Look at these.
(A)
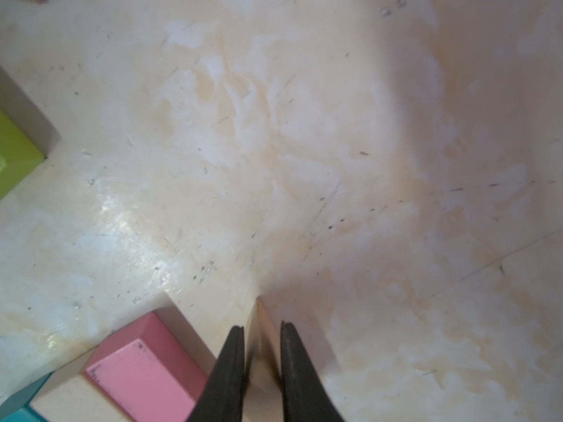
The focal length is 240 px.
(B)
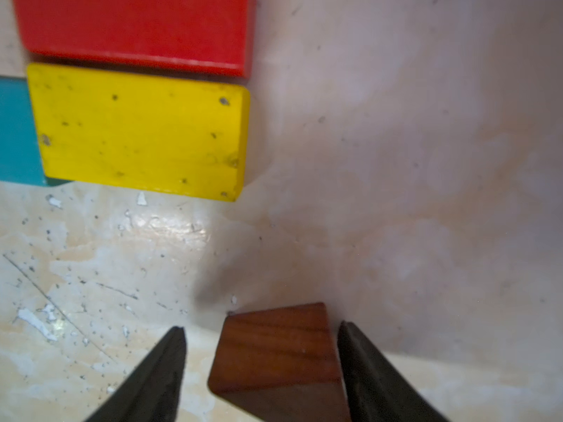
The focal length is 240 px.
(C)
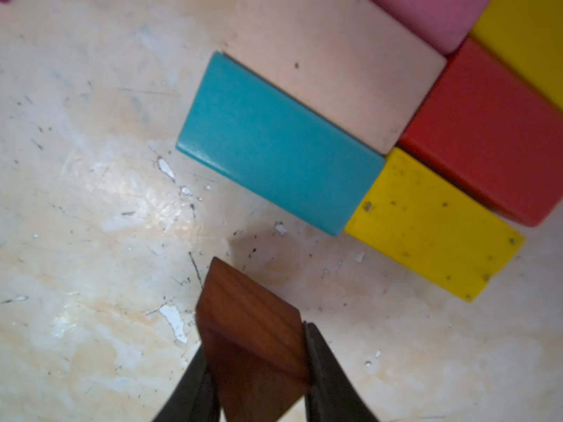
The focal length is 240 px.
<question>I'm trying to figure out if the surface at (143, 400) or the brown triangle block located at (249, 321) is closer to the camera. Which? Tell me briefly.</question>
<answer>That would be the brown triangle block located at (249, 321).</answer>
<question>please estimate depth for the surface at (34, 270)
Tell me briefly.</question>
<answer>About 0.092 m.</answer>
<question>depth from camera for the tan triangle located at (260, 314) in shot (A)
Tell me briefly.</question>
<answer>The camera is 0.114 m from the tan triangle located at (260, 314) in shot (A).</answer>
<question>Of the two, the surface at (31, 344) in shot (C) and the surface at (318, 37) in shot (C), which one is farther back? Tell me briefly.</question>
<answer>The surface at (31, 344) in shot (C) is deeper.</answer>
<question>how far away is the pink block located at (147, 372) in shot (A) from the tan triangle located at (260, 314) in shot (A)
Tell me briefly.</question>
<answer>The distance is about 0.053 m.</answer>
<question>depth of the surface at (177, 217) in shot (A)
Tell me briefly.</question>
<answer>Looks like 0.096 m.</answer>
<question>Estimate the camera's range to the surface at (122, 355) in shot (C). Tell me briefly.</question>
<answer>Roughly 0.110 m from the viewpoint.</answer>
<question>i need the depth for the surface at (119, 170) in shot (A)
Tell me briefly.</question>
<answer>Around 0.087 m.</answer>
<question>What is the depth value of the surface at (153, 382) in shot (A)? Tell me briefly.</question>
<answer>Depth: 0.101 m.</answer>
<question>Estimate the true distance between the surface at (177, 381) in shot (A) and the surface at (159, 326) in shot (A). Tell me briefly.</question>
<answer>Roughly 0.024 m.</answer>
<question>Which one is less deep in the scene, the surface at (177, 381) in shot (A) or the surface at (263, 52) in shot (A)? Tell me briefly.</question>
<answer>The surface at (263, 52) in shot (A), I think.</answer>
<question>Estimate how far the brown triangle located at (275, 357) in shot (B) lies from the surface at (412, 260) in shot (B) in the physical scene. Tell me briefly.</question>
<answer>Roughly 0.061 m in a straight line.</answer>
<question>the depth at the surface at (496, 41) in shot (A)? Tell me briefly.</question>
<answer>Approximately 0.095 m.</answer>
